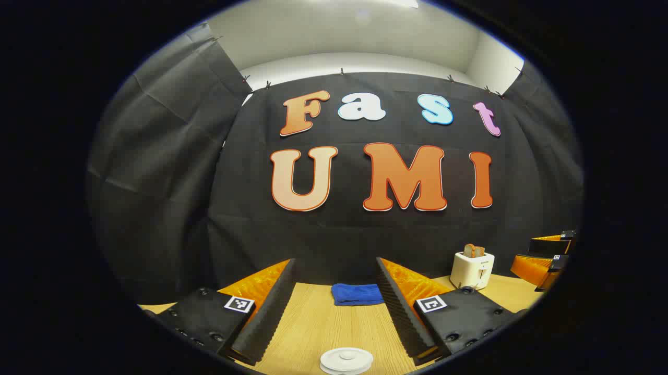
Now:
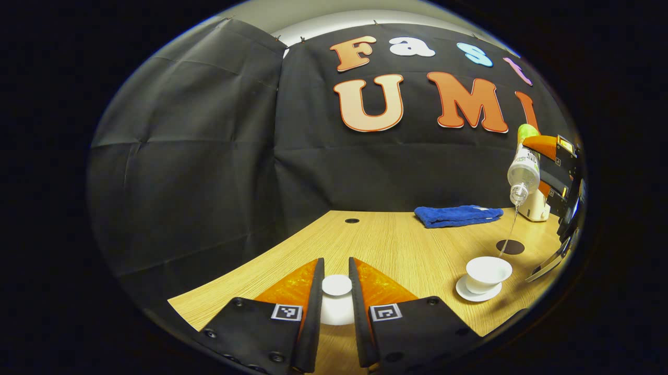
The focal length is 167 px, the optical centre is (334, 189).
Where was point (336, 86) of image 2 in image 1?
[273, 154]
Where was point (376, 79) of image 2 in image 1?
[310, 151]
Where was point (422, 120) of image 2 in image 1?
[349, 201]
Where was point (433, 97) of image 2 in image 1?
[365, 175]
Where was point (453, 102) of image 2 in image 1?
[385, 181]
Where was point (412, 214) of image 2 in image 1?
[330, 290]
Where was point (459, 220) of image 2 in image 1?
[372, 299]
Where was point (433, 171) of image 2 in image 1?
[354, 252]
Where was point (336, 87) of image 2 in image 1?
[273, 155]
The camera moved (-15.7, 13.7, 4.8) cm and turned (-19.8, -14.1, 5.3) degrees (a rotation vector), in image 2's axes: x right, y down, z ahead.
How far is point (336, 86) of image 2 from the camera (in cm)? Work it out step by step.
Same point in image 1: (273, 154)
Lens distortion: too large to triangulate
Depth by eye ~ 68.5 cm
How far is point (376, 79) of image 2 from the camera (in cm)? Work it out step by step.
Same point in image 1: (310, 151)
Lens distortion: too large to triangulate
Depth by eye ~ 59.8 cm
